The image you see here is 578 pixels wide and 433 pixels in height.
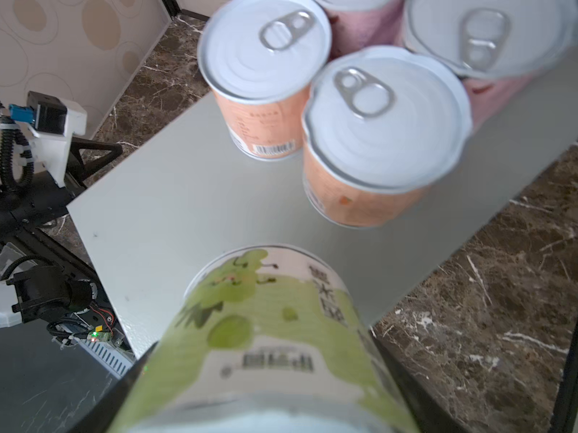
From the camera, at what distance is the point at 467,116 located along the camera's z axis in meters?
0.118

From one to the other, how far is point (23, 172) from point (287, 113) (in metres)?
0.324

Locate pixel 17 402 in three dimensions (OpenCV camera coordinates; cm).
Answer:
(-57.9, 37.3, 46.5)

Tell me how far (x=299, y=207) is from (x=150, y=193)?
121mm

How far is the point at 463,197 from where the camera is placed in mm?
171

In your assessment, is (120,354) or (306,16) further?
(120,354)

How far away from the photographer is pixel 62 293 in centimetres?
41.0

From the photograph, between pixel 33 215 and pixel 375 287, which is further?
pixel 33 215

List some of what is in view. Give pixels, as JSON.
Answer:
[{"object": "green-labelled can", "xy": [268, 337]}]

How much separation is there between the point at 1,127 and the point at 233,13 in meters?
0.267

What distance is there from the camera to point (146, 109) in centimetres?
63.9

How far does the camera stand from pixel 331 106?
0.126 metres

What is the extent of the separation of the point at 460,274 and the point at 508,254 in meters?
0.093

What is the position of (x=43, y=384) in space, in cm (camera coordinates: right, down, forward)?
(-52.5, 33.7, 47.1)

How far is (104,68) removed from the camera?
639 mm

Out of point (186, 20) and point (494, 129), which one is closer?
point (494, 129)

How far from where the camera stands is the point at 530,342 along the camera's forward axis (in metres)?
0.458

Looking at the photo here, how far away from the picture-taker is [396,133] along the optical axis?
120 mm
